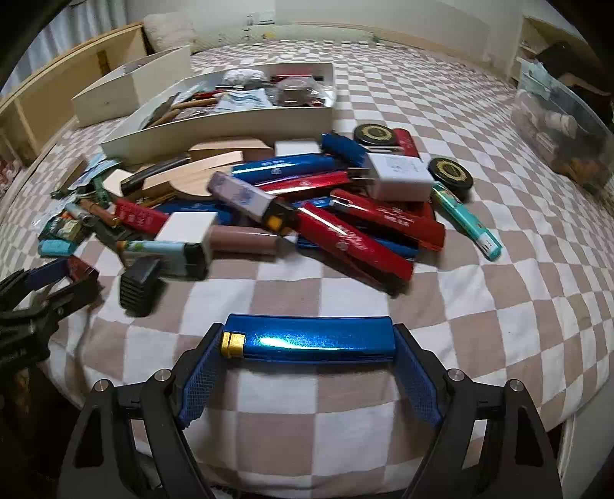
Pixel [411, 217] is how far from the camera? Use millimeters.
Approximately 144 mm
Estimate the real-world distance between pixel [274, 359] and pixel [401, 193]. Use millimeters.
Approximately 136 mm
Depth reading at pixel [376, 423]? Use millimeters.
Approximately 92 mm
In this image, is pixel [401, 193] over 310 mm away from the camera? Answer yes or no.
No
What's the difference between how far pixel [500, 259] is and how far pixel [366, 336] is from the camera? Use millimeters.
Approximately 38 mm
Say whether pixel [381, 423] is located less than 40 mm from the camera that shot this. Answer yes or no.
No
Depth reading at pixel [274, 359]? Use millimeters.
Approximately 102 mm
